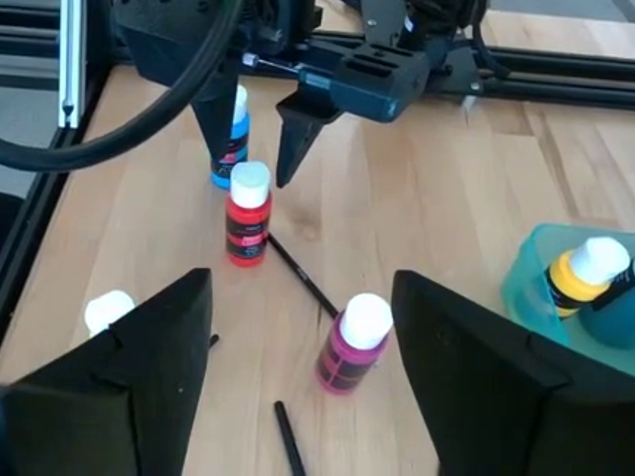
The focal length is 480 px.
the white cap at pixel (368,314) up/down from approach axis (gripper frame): down 9.4 centimetres
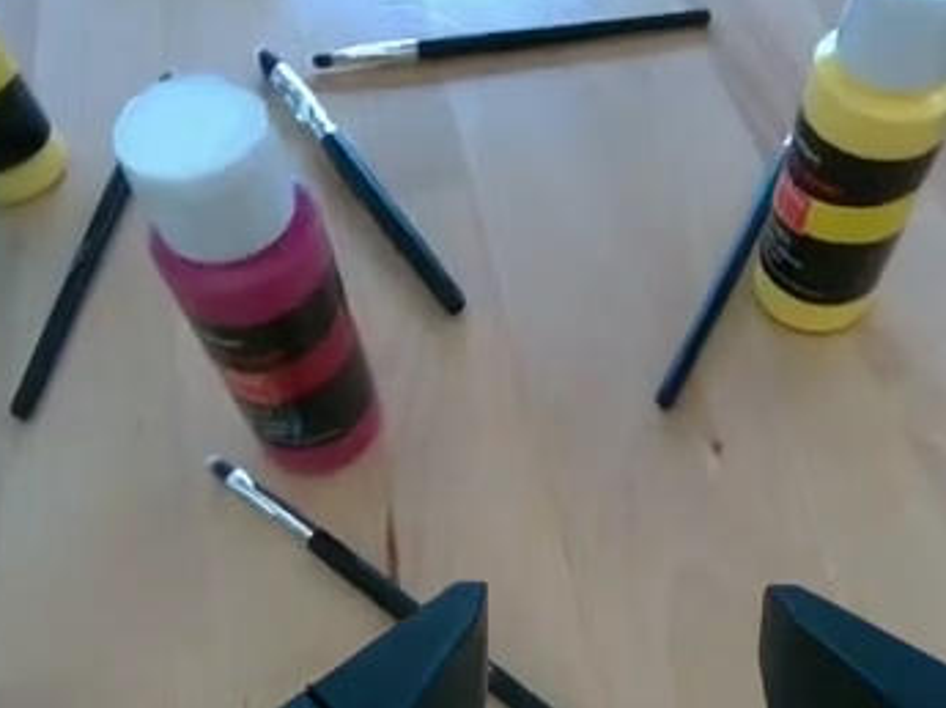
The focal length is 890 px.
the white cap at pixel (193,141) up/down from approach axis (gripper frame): up 5.6 centimetres
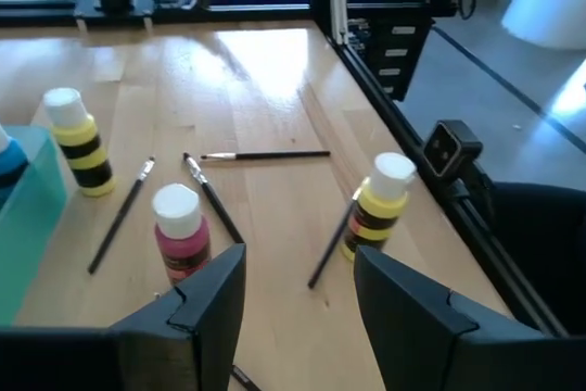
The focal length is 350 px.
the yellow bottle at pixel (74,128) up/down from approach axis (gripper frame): up 1.2 centimetres
